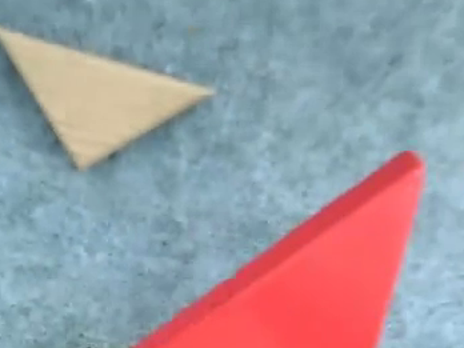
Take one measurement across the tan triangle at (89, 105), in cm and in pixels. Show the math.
Physical span ≈ 2.3 cm
Opposite edges: (73, 160), (103, 57)
Span in the image = √((103 - 73)² + (160 - 57)²) = 107 px
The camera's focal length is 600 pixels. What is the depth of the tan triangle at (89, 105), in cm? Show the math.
Distance = focal length × physical span / span in the image = 600 × 2.3 / 107 = 12.9 cm
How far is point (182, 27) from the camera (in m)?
0.13
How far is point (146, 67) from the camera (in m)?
0.14
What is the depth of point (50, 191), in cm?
14.5
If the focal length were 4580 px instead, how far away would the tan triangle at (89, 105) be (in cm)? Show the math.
Distance = focal length × physical span / span in the image = 4580 × 2.3 / 107 = 98.4 cm
